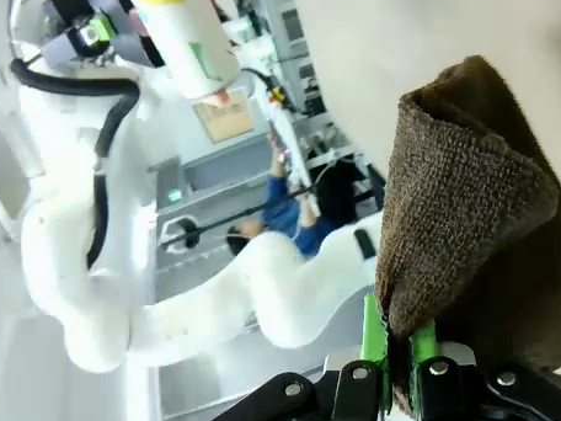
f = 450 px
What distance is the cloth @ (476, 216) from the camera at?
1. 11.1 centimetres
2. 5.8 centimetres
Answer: 1
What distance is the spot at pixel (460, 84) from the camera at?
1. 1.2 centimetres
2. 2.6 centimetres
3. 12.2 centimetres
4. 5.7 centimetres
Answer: 3
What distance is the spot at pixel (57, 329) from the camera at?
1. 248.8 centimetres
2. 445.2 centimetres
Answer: 1
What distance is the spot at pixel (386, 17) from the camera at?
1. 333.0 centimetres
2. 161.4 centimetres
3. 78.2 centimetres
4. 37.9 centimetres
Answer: 4
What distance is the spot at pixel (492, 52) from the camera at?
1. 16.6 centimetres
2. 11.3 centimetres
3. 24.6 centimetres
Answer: 3
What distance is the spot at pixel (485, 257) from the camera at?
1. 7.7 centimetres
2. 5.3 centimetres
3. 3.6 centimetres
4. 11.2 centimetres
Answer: 4
